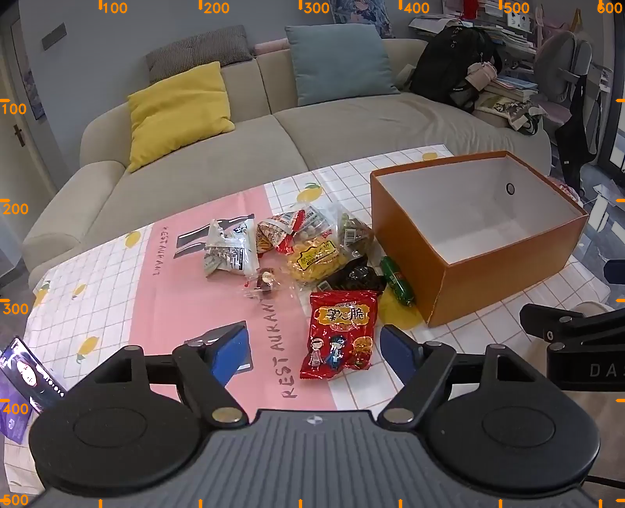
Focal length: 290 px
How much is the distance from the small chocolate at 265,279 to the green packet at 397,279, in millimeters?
Close to 189 mm.
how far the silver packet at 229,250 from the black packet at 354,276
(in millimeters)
~202 mm
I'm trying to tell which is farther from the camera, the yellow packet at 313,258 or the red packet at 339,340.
It would be the yellow packet.
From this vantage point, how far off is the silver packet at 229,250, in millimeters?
I'd estimate 451 mm.
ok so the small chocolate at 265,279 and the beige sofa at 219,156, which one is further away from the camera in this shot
The beige sofa sits farther back.
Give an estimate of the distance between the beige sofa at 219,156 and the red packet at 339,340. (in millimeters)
Around 739 mm, point to point.
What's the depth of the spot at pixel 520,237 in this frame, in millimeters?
It's about 437 mm away.
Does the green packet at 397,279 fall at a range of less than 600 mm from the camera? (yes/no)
yes
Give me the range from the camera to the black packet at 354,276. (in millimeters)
That's 394 mm.
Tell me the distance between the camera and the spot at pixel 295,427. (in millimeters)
It's roughly 57 mm from the lens.
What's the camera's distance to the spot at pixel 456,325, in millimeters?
I'd estimate 348 mm.
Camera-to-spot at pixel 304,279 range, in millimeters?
I'd estimate 426 mm.
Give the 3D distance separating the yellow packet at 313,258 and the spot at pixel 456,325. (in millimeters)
About 222 mm.
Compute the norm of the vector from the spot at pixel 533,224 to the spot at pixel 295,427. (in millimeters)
approx 581 mm
